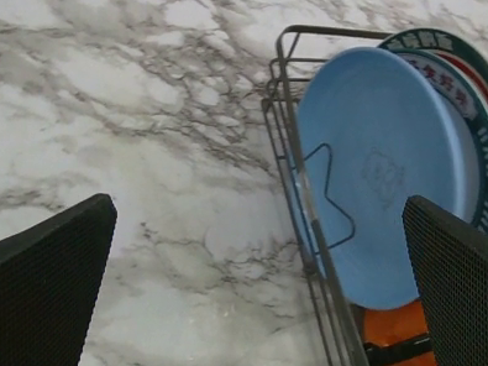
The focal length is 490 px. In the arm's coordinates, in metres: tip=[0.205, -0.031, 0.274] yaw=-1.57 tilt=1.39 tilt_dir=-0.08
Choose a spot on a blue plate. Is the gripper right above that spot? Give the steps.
Blue plate: pixel (381, 144)
Going straight down, the gripper lands at: (126, 325)
Offset right in the picture ≈ 0.150 m
Offset up in the picture ≈ 0.122 m
Picture right, in the arm's axes = (cos(yaw), sin(yaw)) = (cos(-1.57), sin(-1.57)) = (0.001, -1.000)
Picture up, in the arm's axes = (-sin(yaw), cos(yaw)) = (1.000, 0.001)
Move = offset right × picture right + offset up × picture up = 0.150 × (0.001, -1.000) + 0.122 × (1.000, 0.001) = (0.122, -0.150) m
Target = tip + move = (0.205, -0.031) + (0.122, -0.150) = (0.327, -0.181) m
Length of the move = √(0.122² + (-0.150)²) = 0.193 m
Lined up (within 0.02 m)? 0.193 ≥ 0.02, so no
